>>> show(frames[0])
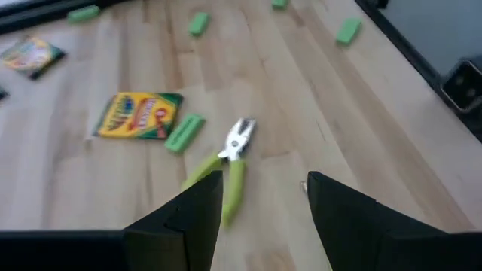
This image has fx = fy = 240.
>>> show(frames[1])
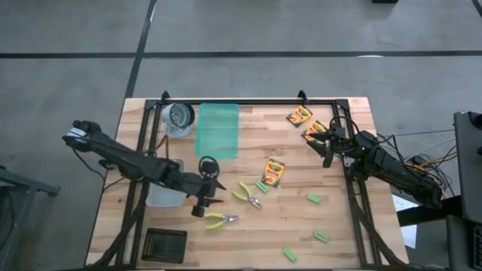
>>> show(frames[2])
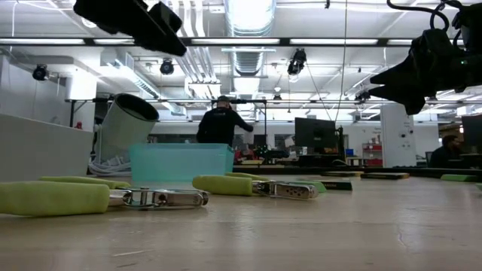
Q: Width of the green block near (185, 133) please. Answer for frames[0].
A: about 1.0 inches
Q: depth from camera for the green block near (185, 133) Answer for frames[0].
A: about 11.9 inches
